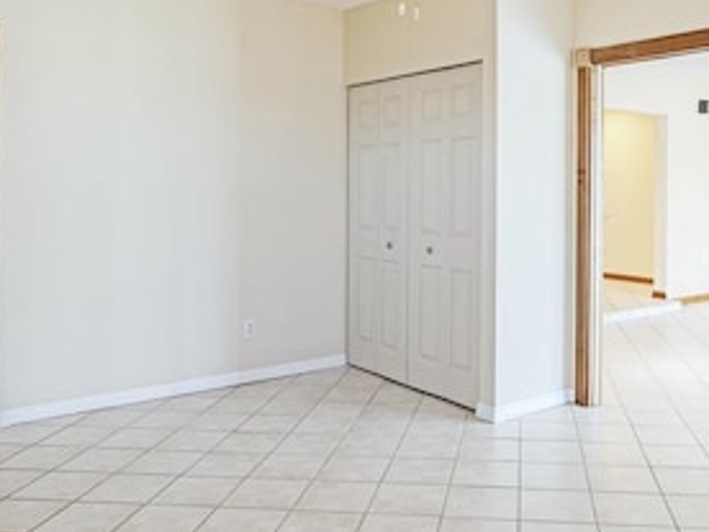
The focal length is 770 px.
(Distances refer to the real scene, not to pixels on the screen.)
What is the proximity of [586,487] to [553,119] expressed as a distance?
202 centimetres

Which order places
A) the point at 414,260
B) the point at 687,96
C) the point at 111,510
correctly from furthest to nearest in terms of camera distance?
the point at 687,96 → the point at 414,260 → the point at 111,510

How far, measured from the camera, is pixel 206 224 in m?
4.85

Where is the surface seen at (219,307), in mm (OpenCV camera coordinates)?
(-803, 234, 4961)

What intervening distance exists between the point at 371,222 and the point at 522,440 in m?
1.89

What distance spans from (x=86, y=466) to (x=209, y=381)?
1.27 metres

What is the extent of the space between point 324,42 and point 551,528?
3.48 metres

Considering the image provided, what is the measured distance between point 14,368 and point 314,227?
1912 millimetres

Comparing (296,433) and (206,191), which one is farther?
(206,191)

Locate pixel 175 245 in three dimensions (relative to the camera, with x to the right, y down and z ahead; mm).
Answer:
(-1028, -141, 4756)

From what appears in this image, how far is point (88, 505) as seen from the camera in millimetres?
3325

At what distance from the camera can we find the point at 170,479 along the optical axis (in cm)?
356

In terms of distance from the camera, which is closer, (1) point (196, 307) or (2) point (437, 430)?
(2) point (437, 430)

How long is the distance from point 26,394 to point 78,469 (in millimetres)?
872

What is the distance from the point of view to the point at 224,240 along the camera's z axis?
4.92 m

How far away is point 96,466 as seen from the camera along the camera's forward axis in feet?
12.3

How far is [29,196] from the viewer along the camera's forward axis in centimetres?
430

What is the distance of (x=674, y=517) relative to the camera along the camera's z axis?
2.93 metres

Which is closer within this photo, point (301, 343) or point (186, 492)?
point (186, 492)

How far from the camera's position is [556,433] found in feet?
13.0

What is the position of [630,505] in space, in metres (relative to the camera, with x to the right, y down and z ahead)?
(1.12, 0.95, 3.07)

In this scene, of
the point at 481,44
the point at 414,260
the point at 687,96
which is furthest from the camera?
the point at 687,96

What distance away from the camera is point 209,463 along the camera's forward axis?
3721 mm
